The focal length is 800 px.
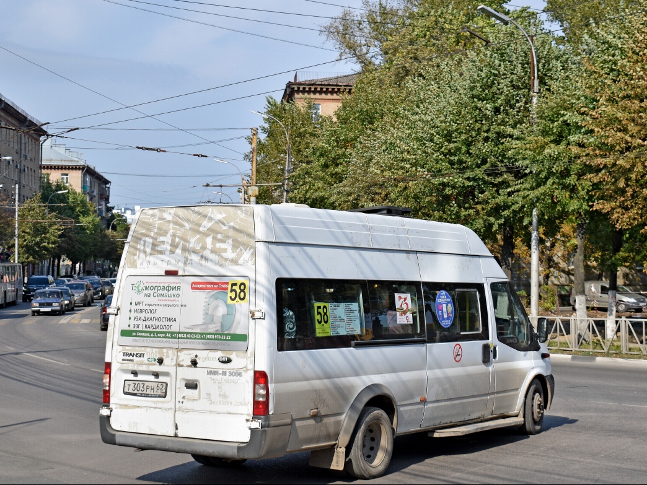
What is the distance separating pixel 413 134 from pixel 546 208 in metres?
6.31

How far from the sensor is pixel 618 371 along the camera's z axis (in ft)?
61.3

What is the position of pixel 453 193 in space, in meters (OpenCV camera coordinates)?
(4.29, -1.62, 26.55)

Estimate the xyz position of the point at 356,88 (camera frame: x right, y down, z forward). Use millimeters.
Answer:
(1654, -7818, 40770)

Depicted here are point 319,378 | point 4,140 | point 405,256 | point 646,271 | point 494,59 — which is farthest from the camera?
point 4,140

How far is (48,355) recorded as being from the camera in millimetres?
21141

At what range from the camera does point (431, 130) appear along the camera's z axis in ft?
89.5

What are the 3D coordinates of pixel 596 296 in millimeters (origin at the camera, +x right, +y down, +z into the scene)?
(16609, 3280, 48933)

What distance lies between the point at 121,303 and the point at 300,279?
1.76 meters

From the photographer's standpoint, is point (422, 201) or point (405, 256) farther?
point (422, 201)

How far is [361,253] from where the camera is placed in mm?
8036

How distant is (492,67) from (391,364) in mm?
20362

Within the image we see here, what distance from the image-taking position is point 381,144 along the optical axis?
32.4 meters

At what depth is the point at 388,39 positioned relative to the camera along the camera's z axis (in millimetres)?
45980

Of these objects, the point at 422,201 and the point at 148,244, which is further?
the point at 422,201

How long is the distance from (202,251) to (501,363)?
159 inches

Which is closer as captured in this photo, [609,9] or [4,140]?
[609,9]

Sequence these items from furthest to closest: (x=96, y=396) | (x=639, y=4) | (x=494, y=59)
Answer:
(x=494, y=59), (x=639, y=4), (x=96, y=396)

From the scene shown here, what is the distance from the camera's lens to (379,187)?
3088 centimetres

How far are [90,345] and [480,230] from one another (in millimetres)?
12884

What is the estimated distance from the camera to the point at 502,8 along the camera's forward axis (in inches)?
1888

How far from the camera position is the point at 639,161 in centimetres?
1988

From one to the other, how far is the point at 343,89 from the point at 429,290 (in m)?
59.7
